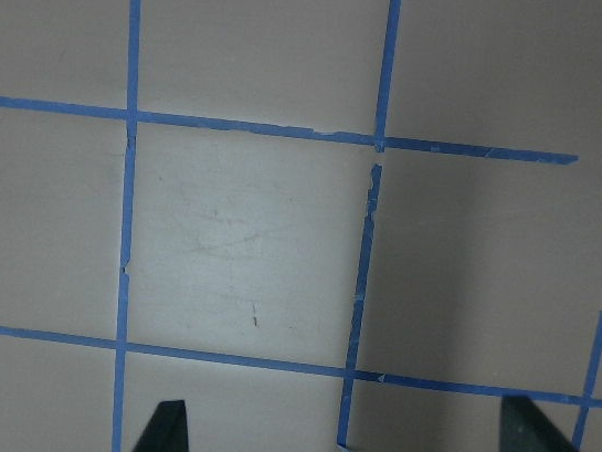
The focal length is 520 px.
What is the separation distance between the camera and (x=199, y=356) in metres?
0.537

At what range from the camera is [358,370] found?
1.741 feet

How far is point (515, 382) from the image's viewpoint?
52.5cm

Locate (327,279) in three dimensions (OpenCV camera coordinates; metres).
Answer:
(0.026, 0.053, 0.512)

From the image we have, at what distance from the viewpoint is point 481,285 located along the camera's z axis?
0.505 metres

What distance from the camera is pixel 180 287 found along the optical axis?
522 mm

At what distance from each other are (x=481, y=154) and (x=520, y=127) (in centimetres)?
4.2

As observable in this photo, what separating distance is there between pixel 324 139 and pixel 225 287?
0.579 ft

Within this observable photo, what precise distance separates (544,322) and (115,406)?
45.1 cm

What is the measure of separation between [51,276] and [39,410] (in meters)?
0.154

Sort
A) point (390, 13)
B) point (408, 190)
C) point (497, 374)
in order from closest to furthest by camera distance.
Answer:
point (390, 13), point (408, 190), point (497, 374)

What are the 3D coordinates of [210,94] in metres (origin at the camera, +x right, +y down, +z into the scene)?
(-0.084, -0.122, 0.480)

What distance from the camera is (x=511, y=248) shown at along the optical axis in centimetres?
49.5

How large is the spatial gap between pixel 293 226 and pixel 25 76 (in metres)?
0.288

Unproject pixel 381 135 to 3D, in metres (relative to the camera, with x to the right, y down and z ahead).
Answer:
(0.075, -0.084, 0.479)

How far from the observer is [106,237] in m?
0.515

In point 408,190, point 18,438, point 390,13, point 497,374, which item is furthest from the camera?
point 18,438

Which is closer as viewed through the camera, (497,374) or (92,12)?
(92,12)

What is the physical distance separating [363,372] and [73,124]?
1.234ft

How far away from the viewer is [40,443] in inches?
22.42

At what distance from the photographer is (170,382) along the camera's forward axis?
1.788ft

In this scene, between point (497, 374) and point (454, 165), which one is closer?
point (454, 165)
